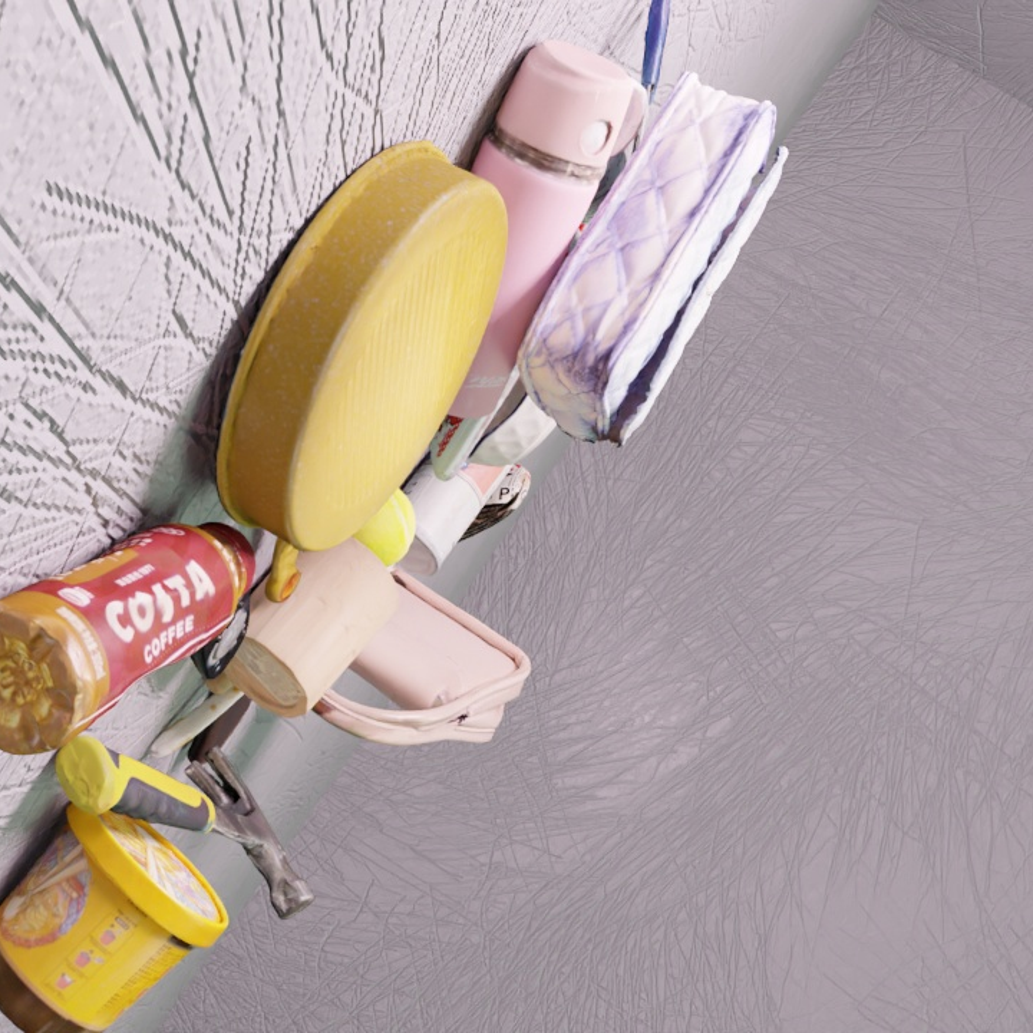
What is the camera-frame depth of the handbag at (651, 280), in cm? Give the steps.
Edges: (751, 98), (561, 430)
True size across the line of sight ≈ 21.6 cm
Size in the image = √((751 − 561)² + (430 − 98)²) = 383 px
Focal length ≈ 1320 px
Distance from the camera = focal length × true size ÷ size in the image = 1320 × 21.6 ÷ 383 = 74.4 cm
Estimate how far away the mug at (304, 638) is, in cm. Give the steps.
Edges: (370, 551), (245, 694)
True size across the line of sight ≈ 13.0 cm
Size in the image = √((370 − 245)² + (694 − 551)²) = 190 px
Distance from the camera = focal length × true size ÷ size in the image = 1320 × 13.0 ÷ 190 = 90.3 cm
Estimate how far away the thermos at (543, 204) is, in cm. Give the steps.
Edges: (622, 66), (448, 416)
True size across the line of sight ≈ 21.3 cm
Size in the image = √((622 − 448)² + (416 − 66)²) = 391 px
Distance from the camera = focal length × true size ÷ size in the image = 1320 × 21.3 ÷ 391 = 71.9 cm
